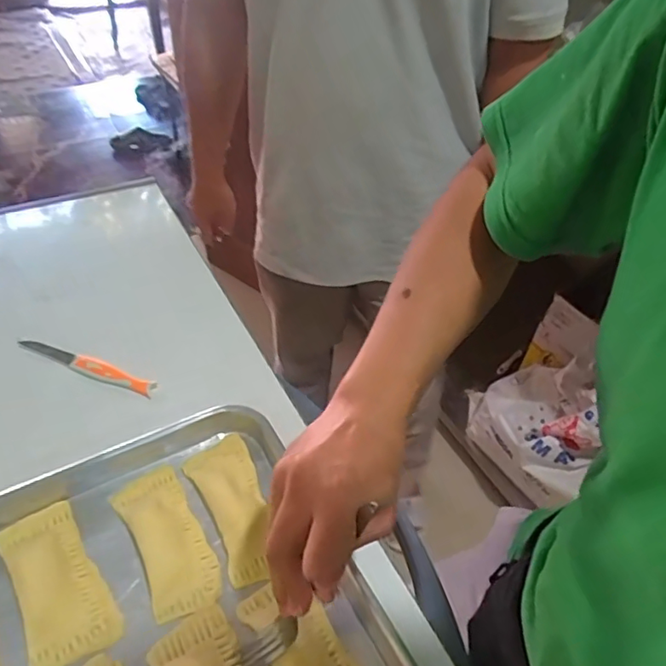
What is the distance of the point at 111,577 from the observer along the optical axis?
425 mm

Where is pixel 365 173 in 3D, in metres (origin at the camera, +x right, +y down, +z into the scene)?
(0.048, -0.232, 0.804)

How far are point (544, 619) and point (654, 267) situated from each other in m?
0.261

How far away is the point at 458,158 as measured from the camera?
0.818 m

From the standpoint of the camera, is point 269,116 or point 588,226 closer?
point 588,226

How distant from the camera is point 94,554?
435 mm

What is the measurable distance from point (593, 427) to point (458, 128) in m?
0.668

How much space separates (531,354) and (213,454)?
118.7cm

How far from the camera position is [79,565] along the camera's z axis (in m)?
0.427

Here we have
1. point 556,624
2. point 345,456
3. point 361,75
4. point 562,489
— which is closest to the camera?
point 345,456

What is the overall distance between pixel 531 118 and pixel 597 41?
61 millimetres

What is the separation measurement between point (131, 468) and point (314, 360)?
2.578ft

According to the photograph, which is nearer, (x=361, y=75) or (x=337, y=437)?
(x=337, y=437)

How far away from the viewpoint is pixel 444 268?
0.412 meters

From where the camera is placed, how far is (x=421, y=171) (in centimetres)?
81.8

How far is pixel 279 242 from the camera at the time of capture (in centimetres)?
89.3

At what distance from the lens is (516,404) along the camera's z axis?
4.267 feet

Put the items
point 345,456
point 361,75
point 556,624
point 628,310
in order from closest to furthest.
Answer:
point 628,310 < point 345,456 < point 556,624 < point 361,75

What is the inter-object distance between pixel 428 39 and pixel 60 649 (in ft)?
2.358

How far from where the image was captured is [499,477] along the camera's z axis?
151.6 centimetres

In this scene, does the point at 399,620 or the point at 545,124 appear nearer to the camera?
the point at 545,124

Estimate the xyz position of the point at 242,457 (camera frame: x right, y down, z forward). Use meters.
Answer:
(-0.080, 0.110, 0.494)

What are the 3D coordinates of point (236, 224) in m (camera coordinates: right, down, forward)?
(-0.196, -0.221, 1.139)
